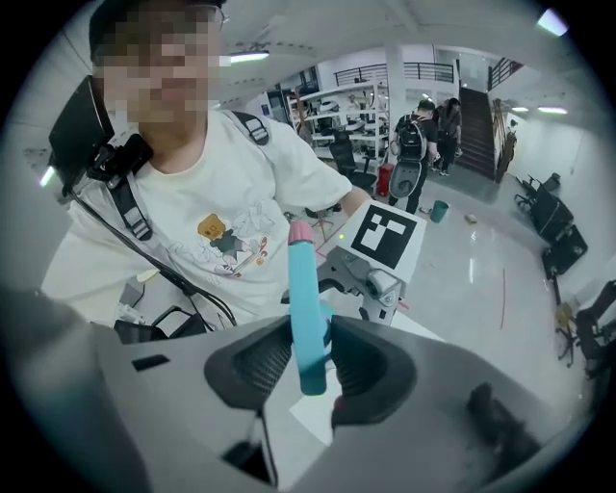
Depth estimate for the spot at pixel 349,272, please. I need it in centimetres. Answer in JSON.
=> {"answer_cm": 17.6}
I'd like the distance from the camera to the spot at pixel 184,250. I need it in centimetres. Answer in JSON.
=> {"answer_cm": 20.6}
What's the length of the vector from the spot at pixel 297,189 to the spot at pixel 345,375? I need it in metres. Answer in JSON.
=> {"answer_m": 0.335}
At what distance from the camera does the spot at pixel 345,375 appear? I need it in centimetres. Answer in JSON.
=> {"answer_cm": 8.2}
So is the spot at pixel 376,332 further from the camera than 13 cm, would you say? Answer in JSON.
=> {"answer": false}
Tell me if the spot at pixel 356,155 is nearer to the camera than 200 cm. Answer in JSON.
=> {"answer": false}
